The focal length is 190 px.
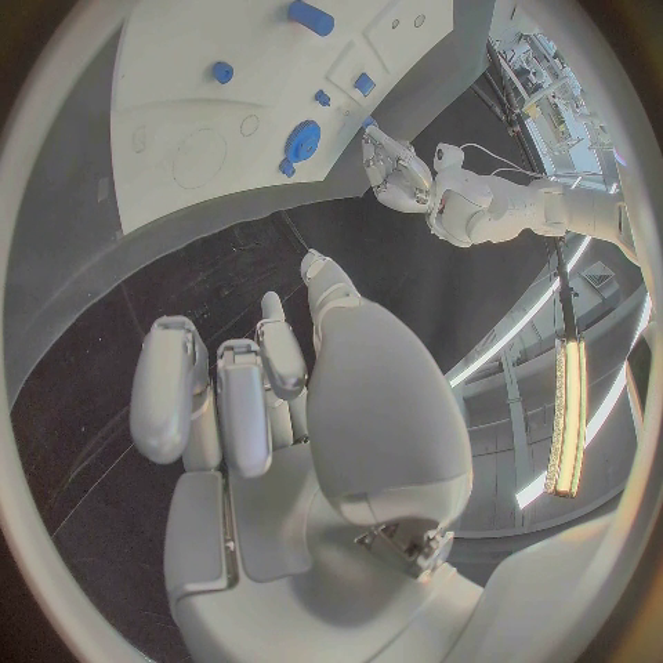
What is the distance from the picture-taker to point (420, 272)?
932mm

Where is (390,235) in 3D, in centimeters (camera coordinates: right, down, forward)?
(34.4, -40.5, 90.3)

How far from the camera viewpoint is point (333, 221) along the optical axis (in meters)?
0.937

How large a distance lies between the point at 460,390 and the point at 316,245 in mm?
2704

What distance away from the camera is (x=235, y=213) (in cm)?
26.7

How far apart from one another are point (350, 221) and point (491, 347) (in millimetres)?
2232

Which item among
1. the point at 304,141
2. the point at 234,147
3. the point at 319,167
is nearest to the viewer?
the point at 234,147

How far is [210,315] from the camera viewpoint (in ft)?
2.107

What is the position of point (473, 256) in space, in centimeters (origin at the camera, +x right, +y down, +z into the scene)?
(83.4, -33.9, 82.5)

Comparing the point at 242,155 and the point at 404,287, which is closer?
the point at 242,155

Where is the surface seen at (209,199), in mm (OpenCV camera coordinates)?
(-155, -141, 198)

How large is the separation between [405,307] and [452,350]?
415 mm

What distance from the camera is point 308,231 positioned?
977mm

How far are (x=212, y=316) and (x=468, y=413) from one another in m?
3.468

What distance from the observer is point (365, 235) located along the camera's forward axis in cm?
93.1

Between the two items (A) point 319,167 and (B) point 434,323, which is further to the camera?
(B) point 434,323

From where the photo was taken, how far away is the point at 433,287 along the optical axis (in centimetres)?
94.2

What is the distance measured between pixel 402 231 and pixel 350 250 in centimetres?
29.5

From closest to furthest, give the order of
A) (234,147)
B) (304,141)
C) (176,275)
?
(234,147)
(304,141)
(176,275)

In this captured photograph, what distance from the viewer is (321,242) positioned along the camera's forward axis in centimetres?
98.6

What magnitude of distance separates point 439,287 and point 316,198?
2.734 ft

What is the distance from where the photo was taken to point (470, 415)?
2371 millimetres

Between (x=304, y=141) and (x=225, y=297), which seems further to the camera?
(x=225, y=297)
